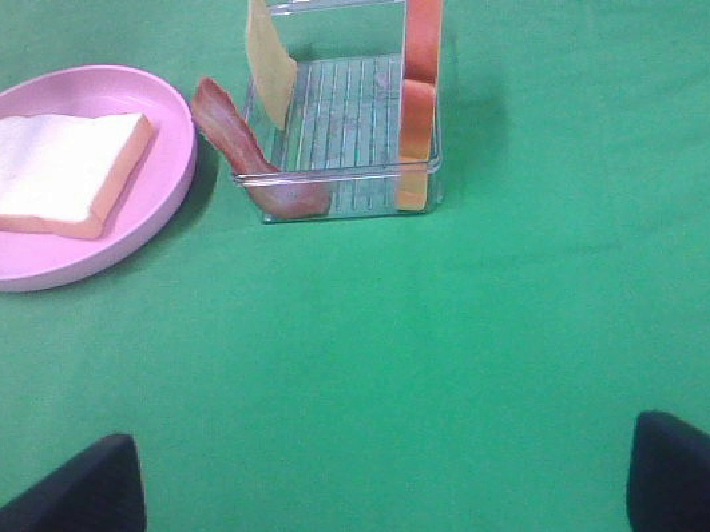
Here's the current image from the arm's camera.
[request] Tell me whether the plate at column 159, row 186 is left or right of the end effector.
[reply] Hmm, left.
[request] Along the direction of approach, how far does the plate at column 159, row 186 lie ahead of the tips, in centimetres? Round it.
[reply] Approximately 36cm.
